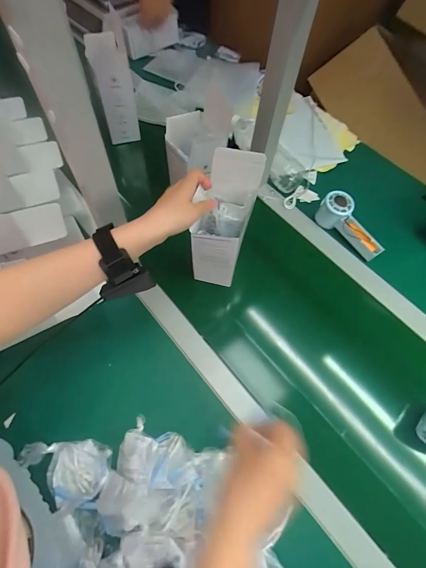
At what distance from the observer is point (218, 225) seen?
1.556 feet

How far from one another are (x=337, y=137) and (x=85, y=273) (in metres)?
0.72

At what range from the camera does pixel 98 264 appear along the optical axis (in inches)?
13.28

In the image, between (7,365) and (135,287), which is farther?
(7,365)

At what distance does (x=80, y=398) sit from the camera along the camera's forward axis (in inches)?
18.48

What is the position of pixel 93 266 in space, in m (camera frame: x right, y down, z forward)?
(-0.136, -0.020, 0.337)

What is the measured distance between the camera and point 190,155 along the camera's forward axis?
508 millimetres

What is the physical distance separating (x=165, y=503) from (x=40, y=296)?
292 millimetres

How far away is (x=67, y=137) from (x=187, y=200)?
0.15 metres

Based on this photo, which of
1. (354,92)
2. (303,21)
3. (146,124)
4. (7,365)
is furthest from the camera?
(354,92)

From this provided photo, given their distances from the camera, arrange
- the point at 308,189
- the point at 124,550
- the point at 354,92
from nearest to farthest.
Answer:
1. the point at 124,550
2. the point at 308,189
3. the point at 354,92

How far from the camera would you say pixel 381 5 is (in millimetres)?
922

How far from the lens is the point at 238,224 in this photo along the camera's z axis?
0.46m

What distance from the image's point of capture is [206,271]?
0.54m

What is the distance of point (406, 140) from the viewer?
3.644ft

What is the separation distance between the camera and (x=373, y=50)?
32.83 inches

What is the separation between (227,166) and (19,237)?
0.30 meters

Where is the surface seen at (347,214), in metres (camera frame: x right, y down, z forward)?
(0.267, -0.138, 0.609)

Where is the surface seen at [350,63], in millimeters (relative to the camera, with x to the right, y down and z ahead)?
(381, -616, 857)

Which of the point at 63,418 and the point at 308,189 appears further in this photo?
the point at 308,189

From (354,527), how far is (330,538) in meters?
0.04

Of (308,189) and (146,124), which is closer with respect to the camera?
(308,189)

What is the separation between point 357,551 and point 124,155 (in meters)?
0.89
